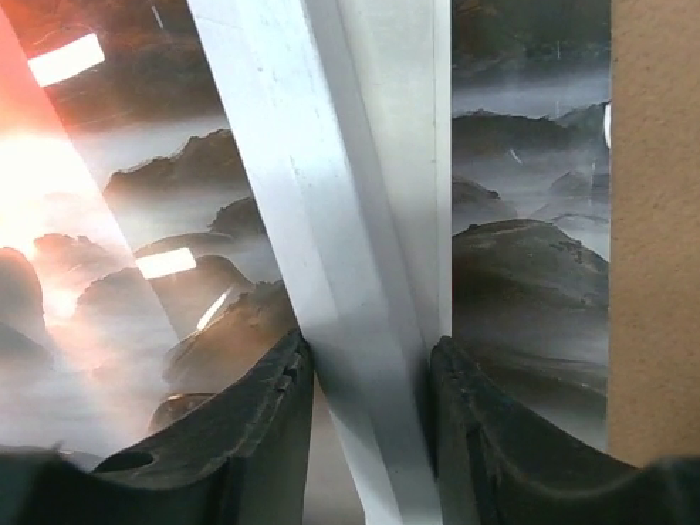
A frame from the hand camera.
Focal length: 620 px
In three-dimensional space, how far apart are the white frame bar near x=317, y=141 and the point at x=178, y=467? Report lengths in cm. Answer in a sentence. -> The 3D distance between the white frame bar near x=317, y=141 and the point at x=178, y=467 comes to 6.7 cm.
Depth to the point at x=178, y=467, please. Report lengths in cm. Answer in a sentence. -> The depth of the point at x=178, y=467 is 7.3 cm.
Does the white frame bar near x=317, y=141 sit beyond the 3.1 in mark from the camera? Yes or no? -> Yes
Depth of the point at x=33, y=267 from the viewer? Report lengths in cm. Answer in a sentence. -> The estimated depth of the point at x=33, y=267 from the camera is 15.7 cm.
